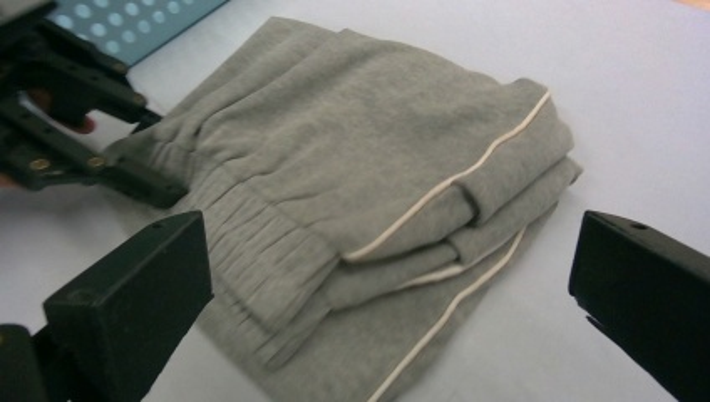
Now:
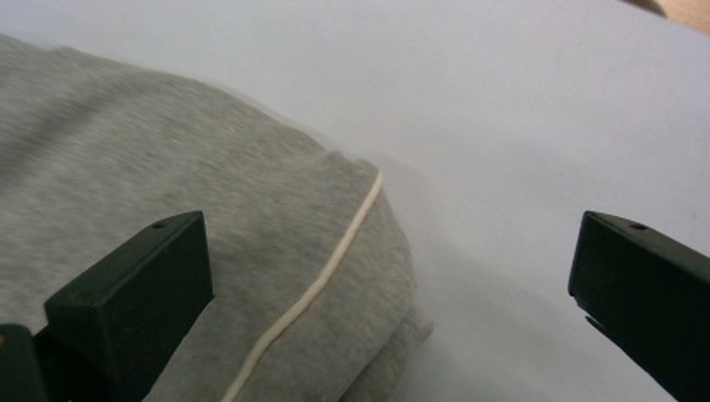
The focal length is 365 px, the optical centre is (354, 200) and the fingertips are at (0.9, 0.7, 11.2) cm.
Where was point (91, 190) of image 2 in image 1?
[349, 105]
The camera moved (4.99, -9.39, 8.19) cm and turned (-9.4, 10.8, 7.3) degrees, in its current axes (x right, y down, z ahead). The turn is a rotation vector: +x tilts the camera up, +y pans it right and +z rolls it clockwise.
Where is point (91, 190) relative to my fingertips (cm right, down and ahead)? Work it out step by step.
Match in image 1: (349, 105)
Lens distortion: small
Without the rotation = (349, 105) rotated by (9.4, -10.8, -7.3) degrees = (260, 40)
Shift in x = 260 - 91 = 169 px
Pixels from centre = 260 - 354 = -94 px
Depth = (focal length * move right - pixels from centre * move ahead) / shift = (365 * 4.99 - (-94) * 8.19) / 169 = (1821.35 - (-769.86)) / 169 = 2591.21 / 169 = 15.3 cm
Right of the camera = (x - centre x) * depth / focal length = (91 - 354) * 15.3 / 365 = -11.0 cm
Down from the camera = (y - centre y) * depth / focal length = (190 - 200) * 15.3 / 365 = -0.4 cm
From the fingertips = (right, down, depth) - fingertips = (-11.0, -0.4, 15.3) - (0.9, 0.7, 11.2) = (-11.9, -1.1, 4.1) cm
If I closed now, would that point be between the fingertips? no
